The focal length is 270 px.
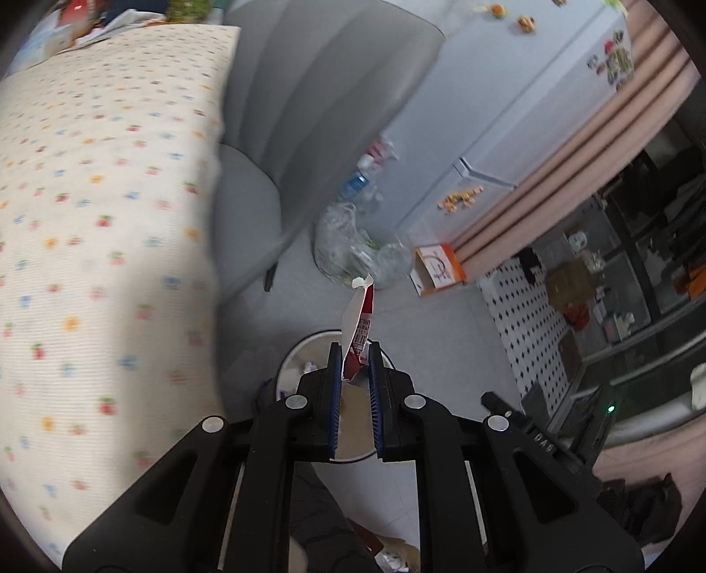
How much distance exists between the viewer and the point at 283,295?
932 mm

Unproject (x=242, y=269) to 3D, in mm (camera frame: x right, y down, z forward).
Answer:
(-189, -22, 438)

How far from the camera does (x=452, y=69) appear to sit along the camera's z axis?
0.670 metres

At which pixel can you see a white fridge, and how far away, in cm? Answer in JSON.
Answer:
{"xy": [507, 110], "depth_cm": 58.4}

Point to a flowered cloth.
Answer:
(97,220)

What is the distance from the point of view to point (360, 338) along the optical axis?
4.37 inches

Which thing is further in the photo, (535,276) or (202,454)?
(535,276)

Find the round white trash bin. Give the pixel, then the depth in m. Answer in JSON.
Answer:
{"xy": [291, 361], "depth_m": 0.434}

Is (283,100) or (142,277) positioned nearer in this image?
(142,277)

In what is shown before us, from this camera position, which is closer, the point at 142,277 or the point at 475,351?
the point at 142,277

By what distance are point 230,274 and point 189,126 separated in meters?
0.308

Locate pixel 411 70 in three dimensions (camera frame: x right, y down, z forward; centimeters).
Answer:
(8.7, -31.3, 30.3)

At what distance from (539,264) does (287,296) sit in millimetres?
2407

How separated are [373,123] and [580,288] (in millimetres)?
2492

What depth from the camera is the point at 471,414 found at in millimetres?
1065

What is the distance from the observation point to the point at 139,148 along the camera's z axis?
118 millimetres

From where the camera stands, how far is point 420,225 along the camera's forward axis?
1.023 meters

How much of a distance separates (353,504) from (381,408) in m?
0.947

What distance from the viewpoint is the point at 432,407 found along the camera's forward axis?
0.071 metres

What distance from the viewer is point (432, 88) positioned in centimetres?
76.4
